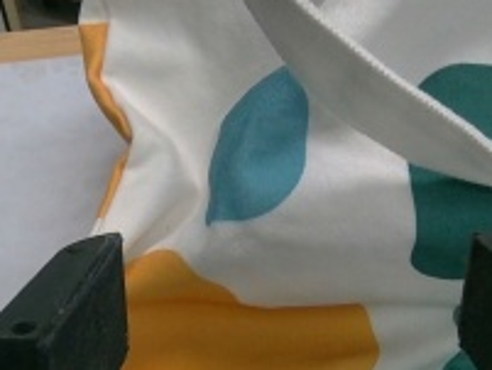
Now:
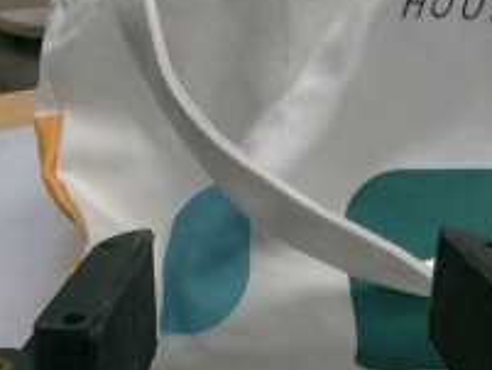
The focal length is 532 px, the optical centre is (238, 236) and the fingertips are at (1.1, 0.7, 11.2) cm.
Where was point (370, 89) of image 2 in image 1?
out of view
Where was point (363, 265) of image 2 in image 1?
[432, 150]
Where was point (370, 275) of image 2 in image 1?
[438, 163]
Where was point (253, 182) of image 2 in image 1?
[326, 45]
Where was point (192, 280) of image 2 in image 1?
[246, 165]
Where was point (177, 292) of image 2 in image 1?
[230, 178]
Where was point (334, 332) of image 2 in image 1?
[392, 221]
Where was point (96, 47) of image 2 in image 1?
out of view
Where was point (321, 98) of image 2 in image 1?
out of view
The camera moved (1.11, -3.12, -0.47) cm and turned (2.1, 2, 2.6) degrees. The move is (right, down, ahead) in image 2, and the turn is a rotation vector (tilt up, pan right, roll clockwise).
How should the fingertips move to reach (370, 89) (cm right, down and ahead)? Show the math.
Same point in image 1: out of view, so can't triangulate
Depth by eye ≈ 17.2 cm
Right of the camera = (x − centre x) × depth ÷ focal length = (370 − 238) × 17.2 ÷ 532 = 4.3 cm
Down from the camera = (y − centre y) × depth ÷ focal length = (89 − 236) × 17.2 ÷ 532 = -4.8 cm
From the fingertips = (right, down, depth) − fingertips = (4.3, -4.8, 17.2) − (1.1, 0.7, 11.2) = (3.2, -5.5, 6.0) cm
Would the fingertips close on that exact spot? no
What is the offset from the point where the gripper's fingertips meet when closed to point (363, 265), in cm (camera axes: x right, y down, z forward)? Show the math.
Same point in image 1: (432, 150)
Lens distortion: small
Without the rotation = (432, 150) rotated by (-2.1, -2, -2.6) degrees = (407, 163)
Disparity in y = 163 − 265 = -102 px
Pixels from centre = 163 − 236 = -73 px
Depth = (focal length × move down − pixels from centre × move ahead) ÷ disparity = (532 × (-3.12) − (-73) × (-0.47)) ÷ (-102) = (-1659.84 − 34.31) ÷ (-102) = -1694.15 ÷ (-102) = 16.6 cm
Right of the camera = (x − centre x) × depth ÷ focal length = (363 − 238) × 16.6 ÷ 532 = 3.9 cm
Down from the camera = (y − centre y) × depth ÷ focal length = (265 − 236) × 16.6 ÷ 532 = 0.9 cm
From the fingertips = (right, down, depth) − fingertips = (3.9, 0.9, 16.6) − (1.1, 0.7, 11.2) = (2.8, 0.2, 5.4) cm
Would the fingertips close on that exact spot? no
